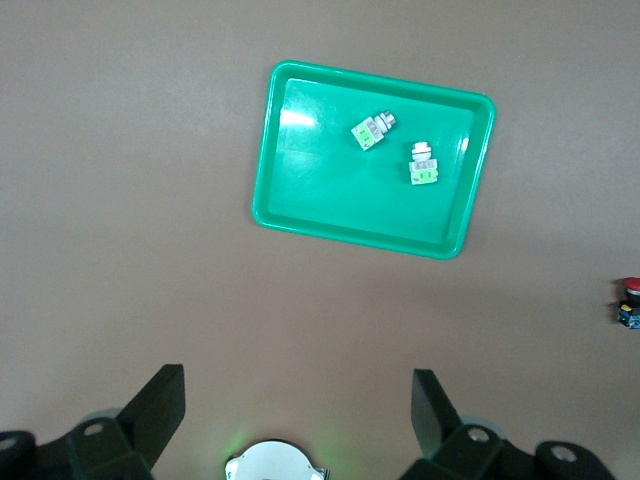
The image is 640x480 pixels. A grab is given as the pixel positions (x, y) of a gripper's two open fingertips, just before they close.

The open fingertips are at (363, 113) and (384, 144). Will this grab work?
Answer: Yes

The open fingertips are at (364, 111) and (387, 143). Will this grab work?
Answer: Yes

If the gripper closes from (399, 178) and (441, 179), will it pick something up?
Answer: Yes

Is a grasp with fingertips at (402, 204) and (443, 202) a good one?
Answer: No

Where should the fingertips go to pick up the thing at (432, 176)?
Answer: [[400, 163], [439, 162]]

